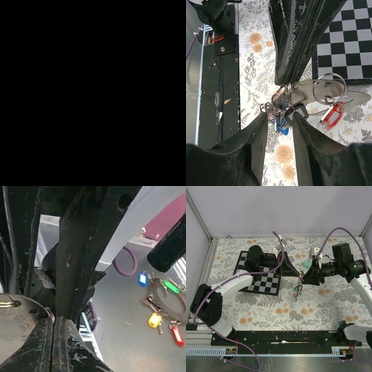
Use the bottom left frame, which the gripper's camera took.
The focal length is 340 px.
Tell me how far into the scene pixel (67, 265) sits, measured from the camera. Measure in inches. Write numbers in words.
seven inches
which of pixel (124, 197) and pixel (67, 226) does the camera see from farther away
pixel (67, 226)
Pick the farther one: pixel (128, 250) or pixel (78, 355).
pixel (128, 250)
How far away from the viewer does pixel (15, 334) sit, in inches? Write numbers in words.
six inches
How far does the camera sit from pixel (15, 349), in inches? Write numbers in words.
six inches
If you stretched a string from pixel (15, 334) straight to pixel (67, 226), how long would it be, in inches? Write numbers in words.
three inches
